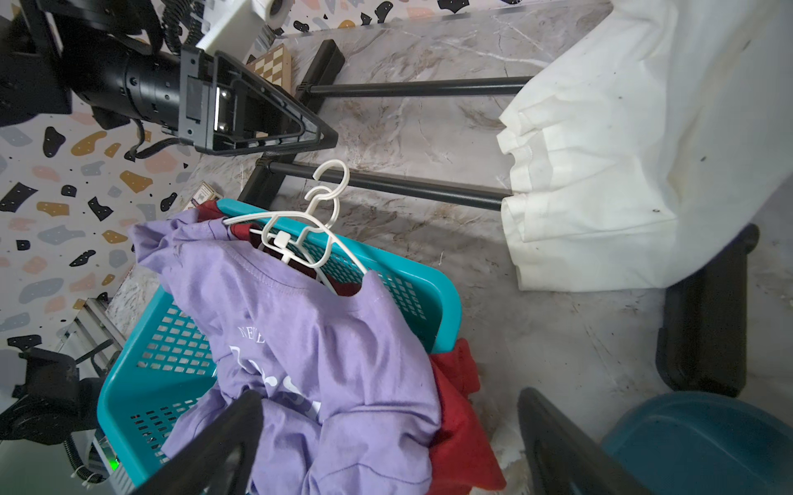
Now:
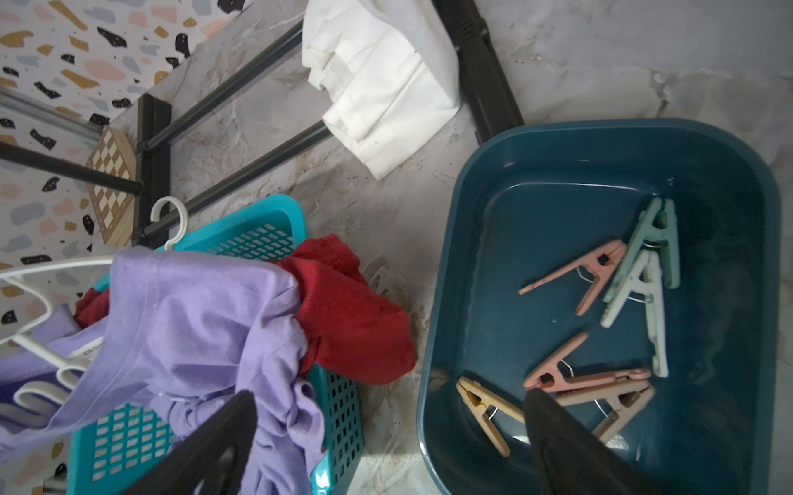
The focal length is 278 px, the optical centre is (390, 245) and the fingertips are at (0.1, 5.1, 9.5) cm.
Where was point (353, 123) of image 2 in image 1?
[533, 224]
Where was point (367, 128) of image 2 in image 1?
[542, 236]
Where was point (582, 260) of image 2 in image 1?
out of view
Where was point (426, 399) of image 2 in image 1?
out of view
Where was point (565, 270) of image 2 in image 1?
out of view
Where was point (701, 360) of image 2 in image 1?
out of view
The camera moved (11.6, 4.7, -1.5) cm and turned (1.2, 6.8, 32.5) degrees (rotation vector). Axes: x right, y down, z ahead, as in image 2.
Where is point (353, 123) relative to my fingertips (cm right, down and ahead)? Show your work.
Match in image 1: (533, 224)
Lens distortion: small
Without the rotation = (533, 224) rotated by (-1.2, -6.8, -32.5) degrees = (465, 169)
Disparity in x = 465 - 353 = 112 px
Pixels from centre = 465 - 390 = 75 px
Depth = (focal length × move right - pixels from centre × move ahead) / disparity = (278 × 11.6 - 75 × (-1.5)) / 112 = (3224.8 - (-112.5)) / 112 = 3337.3 / 112 = 29.8 cm
Right of the camera ≈ -4.0 cm
Down from the camera ≈ -12.3 cm
Offset = (right, down, depth) - fingertips = (-4.0, -12.3, 29.8) - (0.1, 5.1, 9.5) = (-4.1, -17.4, 20.3) cm
Between the fingers? no
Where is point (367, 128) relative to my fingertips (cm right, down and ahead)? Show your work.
Match in image 1: (542, 236)
Lens distortion: small
Without the rotation = (542, 236) rotated by (-1.2, -6.8, -32.5) degrees = (478, 175)
Disparity in x = 478 - 367 = 111 px
Pixels from centre = 478 - 390 = 88 px
Depth = (focal length × move right - pixels from centre × move ahead) / disparity = (278 × 11.6 - 88 × (-1.5)) / 111 = (3224.8 - (-132)) / 111 = 3356.8 / 111 = 30.2 cm
Right of the camera ≈ -2.5 cm
Down from the camera ≈ -11.9 cm
Offset = (right, down, depth) - fingertips = (-2.5, -11.9, 30.2) - (0.1, 5.1, 9.5) = (-2.6, -17.0, 20.7) cm
Between the fingers? no
